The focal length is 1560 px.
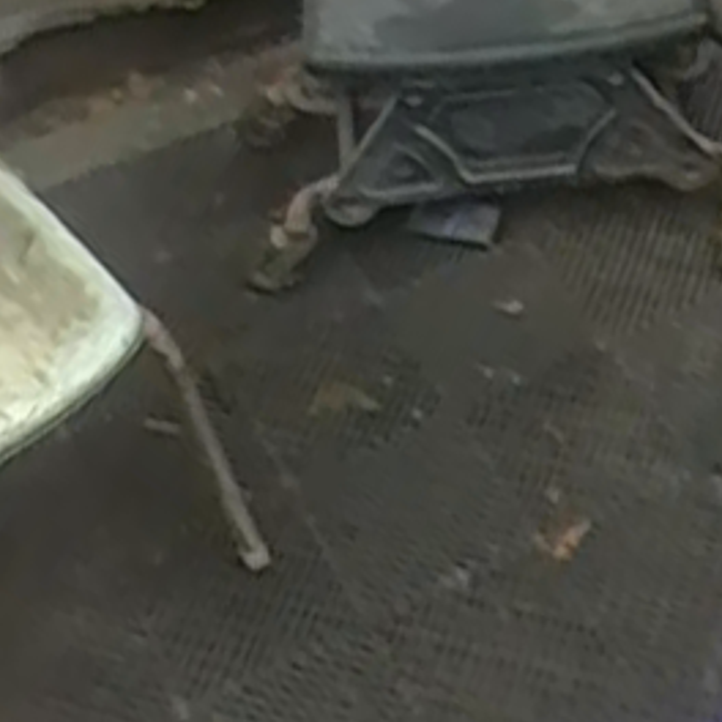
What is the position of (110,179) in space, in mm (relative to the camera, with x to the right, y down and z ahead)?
(-320, -234, 2013)

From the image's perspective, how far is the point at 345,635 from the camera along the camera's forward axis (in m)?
1.57

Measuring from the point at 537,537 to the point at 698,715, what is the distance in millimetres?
255

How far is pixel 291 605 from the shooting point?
63.06 inches

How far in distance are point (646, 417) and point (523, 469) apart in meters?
0.15

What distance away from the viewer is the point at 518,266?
1839mm

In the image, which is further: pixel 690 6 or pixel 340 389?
pixel 340 389

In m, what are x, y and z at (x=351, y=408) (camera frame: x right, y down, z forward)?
(-0.010, 0.054, 1.766)

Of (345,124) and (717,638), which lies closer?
(717,638)

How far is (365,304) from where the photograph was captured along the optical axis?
1834mm

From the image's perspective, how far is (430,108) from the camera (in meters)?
1.70

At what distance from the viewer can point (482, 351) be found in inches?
70.09

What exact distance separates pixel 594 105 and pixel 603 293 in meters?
0.24

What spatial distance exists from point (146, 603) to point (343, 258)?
480mm

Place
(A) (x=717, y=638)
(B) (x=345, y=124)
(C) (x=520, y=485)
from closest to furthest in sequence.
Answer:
1. (A) (x=717, y=638)
2. (C) (x=520, y=485)
3. (B) (x=345, y=124)

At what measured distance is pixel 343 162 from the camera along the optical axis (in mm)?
1819

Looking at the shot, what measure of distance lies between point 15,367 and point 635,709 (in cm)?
66.3

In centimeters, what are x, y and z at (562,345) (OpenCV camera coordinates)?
(23.1, -1.7, 177.9)

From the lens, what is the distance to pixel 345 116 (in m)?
1.94

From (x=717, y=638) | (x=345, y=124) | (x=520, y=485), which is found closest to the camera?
(x=717, y=638)

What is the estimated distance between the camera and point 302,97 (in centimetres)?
196.5

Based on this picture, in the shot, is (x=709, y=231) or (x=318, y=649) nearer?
(x=318, y=649)

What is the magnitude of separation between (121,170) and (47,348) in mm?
736
